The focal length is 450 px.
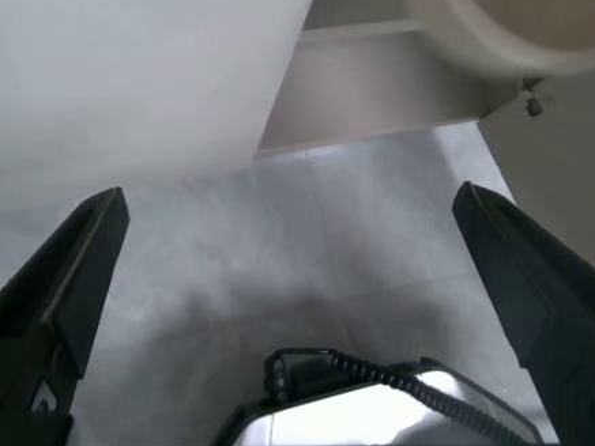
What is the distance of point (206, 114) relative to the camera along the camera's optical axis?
0.42m

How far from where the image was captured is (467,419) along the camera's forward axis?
0.50 meters

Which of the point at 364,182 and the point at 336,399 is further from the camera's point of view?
the point at 364,182

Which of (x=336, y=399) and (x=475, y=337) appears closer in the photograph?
(x=336, y=399)

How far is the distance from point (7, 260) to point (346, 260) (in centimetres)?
52.2

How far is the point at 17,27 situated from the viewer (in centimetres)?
23.6

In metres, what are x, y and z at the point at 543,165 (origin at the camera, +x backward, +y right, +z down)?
(-0.651, 0.345, -0.081)

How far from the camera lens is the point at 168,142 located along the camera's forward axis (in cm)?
47.4

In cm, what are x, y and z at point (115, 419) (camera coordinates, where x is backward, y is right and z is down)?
(-64.6, -27.5, 29.7)

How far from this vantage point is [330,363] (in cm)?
50.5

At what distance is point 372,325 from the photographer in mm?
747

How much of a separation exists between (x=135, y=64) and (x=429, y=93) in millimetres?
523

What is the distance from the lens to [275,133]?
650 mm

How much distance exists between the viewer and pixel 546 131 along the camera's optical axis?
2.062 feet

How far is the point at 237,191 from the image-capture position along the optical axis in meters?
0.71

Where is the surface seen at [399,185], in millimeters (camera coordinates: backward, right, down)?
(-781, 174, -64)

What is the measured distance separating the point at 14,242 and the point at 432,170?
2.256ft

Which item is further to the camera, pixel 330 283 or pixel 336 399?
pixel 330 283

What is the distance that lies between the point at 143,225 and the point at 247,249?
16.6 centimetres

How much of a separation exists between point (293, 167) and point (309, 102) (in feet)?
0.38

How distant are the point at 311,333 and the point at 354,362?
228 mm
